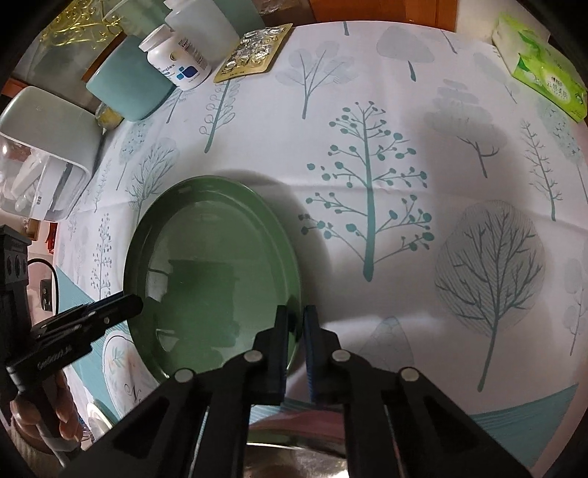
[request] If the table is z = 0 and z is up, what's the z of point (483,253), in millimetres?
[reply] It's 0 millimetres up.
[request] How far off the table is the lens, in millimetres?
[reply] The camera is at 135 millimetres.
